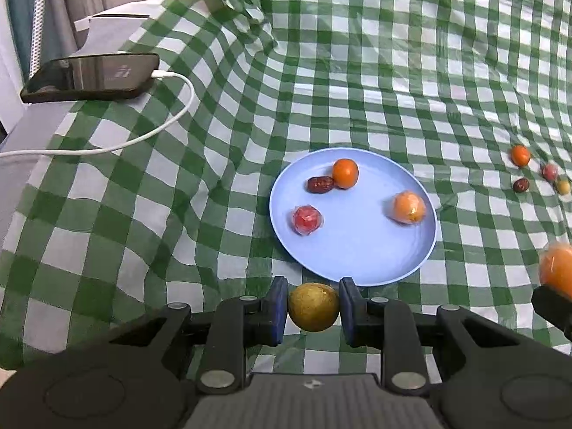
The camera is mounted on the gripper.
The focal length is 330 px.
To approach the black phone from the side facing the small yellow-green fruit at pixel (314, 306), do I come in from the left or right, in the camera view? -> right
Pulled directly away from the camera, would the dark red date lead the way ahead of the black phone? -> yes
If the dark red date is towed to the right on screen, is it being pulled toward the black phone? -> no
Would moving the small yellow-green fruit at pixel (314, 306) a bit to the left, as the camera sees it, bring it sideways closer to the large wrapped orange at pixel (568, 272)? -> no
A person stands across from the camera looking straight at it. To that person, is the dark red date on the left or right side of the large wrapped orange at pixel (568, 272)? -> right
